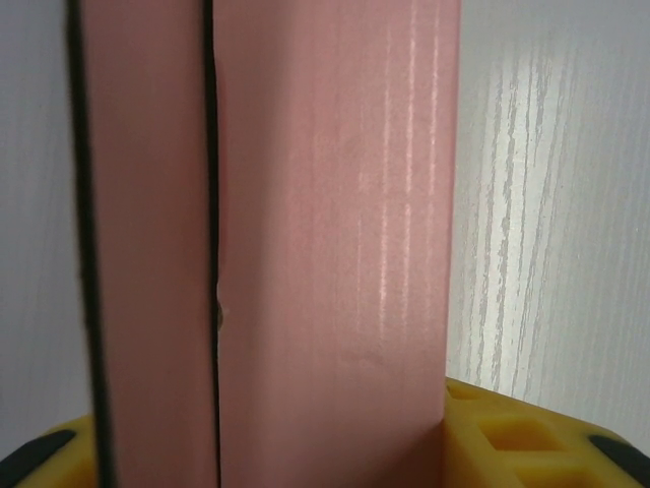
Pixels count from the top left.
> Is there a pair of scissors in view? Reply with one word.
No
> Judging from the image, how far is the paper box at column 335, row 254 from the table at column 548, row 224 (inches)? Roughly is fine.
5
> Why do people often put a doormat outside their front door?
It lets people wipe dirt and water off their shoes before they come inside.
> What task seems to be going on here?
A gripper seems to be grasping or holding a pink box-like object.
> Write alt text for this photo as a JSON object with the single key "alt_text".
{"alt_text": "Close-up of a pink box-like object between yellow gripper fingers, over a pale wood-grained surface."}
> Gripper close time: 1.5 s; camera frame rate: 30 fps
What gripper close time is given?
The gripper close time given is 1.5 s.
